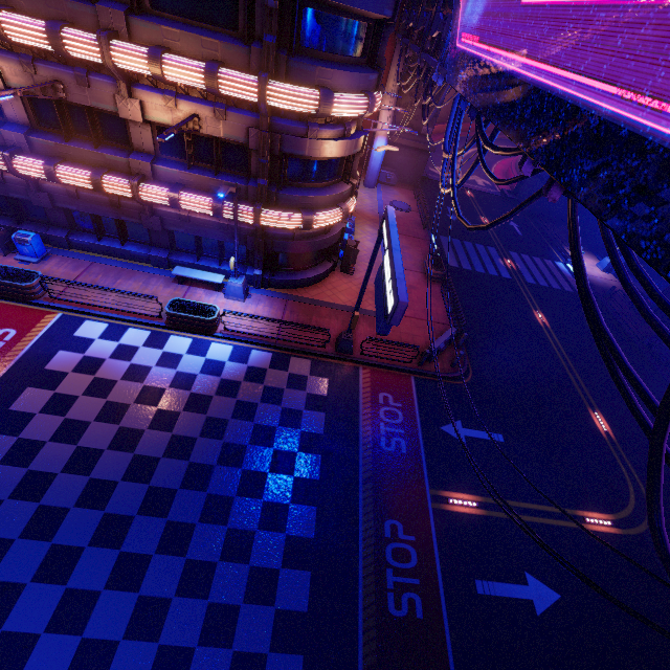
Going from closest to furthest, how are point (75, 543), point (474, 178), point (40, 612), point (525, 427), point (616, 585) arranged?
point (40, 612) < point (75, 543) < point (616, 585) < point (525, 427) < point (474, 178)

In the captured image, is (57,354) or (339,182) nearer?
(57,354)

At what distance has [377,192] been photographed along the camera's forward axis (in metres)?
31.5

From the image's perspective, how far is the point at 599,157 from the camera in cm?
377

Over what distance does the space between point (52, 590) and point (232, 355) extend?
900 cm

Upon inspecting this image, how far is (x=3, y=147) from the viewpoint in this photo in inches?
555

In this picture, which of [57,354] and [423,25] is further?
[423,25]

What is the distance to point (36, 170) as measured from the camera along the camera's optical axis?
13922mm

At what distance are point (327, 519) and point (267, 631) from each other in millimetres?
3221

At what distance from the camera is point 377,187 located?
32250mm

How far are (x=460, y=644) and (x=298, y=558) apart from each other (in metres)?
5.13

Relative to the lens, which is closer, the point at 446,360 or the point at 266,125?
the point at 266,125

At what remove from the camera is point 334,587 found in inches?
389

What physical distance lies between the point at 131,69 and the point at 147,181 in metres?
4.05

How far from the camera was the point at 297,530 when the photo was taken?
10.8 meters

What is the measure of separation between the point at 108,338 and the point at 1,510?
6.82 metres

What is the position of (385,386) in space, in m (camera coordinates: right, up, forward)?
(2.36, -2.41, 15.60)

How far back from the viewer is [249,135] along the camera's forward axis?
1323 centimetres

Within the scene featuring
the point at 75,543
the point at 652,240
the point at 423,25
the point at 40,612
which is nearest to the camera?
the point at 652,240

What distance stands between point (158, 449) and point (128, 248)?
1127 centimetres

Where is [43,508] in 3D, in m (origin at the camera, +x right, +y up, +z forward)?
(-8.53, -5.07, 9.80)

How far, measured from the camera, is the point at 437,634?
9.61 metres

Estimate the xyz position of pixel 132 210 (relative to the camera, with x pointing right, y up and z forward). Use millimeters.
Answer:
(-9595, 5876, 15867)
